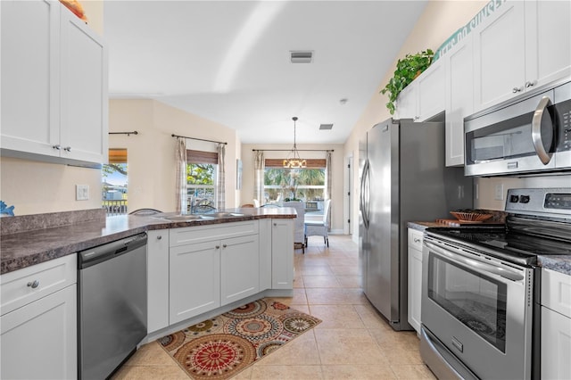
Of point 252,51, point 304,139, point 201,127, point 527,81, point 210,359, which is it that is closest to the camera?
point 527,81

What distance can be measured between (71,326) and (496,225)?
2.49 meters

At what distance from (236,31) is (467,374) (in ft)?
11.7

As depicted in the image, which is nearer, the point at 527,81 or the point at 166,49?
the point at 527,81

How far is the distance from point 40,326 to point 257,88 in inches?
152

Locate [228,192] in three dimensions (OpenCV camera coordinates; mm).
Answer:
(-1283, 50, 5719)

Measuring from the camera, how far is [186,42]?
306cm

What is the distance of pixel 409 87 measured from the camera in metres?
2.64

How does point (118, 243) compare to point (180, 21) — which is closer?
point (118, 243)

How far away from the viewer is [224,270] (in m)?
2.26

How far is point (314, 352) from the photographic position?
1787 mm

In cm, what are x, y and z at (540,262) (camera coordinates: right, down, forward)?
(99, 28, 98)

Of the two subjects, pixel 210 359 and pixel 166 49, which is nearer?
pixel 210 359

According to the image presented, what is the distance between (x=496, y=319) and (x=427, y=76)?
6.64 feet

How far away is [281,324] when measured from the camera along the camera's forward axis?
7.10ft

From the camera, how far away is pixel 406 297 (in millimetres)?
2059

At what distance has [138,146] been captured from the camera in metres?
4.25

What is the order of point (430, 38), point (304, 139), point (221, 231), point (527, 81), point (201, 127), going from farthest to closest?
1. point (304, 139)
2. point (201, 127)
3. point (430, 38)
4. point (221, 231)
5. point (527, 81)

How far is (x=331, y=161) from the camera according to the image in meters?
7.11

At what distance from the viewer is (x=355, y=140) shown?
19.0 feet

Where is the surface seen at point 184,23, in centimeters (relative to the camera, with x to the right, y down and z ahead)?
(-112, -184, 279)

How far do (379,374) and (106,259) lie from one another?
1757 millimetres

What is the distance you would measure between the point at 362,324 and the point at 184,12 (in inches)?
138
